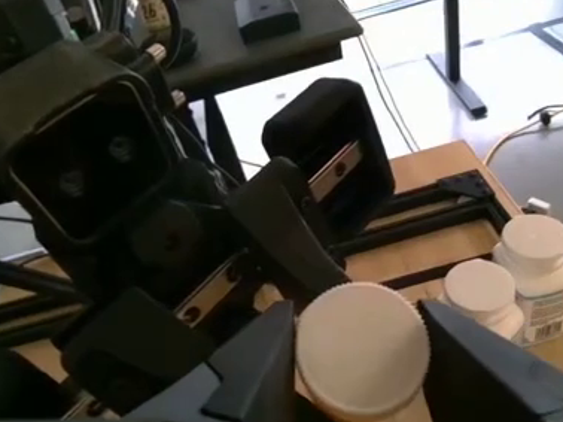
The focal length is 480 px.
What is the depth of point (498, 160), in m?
2.064
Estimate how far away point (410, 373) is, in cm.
9.1
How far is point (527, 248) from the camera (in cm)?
29.5
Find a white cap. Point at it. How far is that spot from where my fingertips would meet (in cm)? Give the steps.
Where the fingertips would meet: at (363, 318), depth ≈ 10.9 cm
White cap: at (362, 348), depth ≈ 9.3 cm
Forward = object depth - fingertip depth = 9.3 - 10.9 = -1.6 cm
Right of the fingertips ≈ -0.2 cm
Down from the fingertips ≈ 0.3 cm
Straight-line distance = √(forward² + right² + down²) = √((-1.6)² + (-0.2)² + 0.3²) = 1.6 cm
